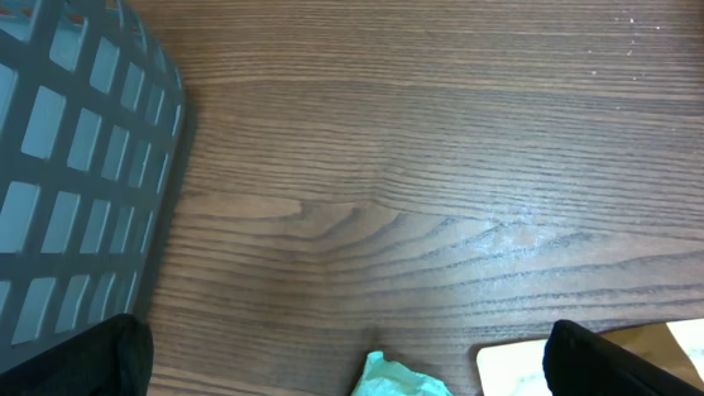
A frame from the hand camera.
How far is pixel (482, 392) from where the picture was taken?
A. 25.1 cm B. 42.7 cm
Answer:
A. 25.1 cm
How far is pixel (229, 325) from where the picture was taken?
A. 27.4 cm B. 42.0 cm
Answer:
A. 27.4 cm
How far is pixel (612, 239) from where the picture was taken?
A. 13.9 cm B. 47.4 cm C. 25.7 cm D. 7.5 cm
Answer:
C. 25.7 cm
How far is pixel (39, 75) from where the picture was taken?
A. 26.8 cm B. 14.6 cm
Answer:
B. 14.6 cm
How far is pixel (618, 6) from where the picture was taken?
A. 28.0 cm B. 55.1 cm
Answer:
A. 28.0 cm
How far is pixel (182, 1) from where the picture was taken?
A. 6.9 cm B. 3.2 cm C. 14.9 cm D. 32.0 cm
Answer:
D. 32.0 cm
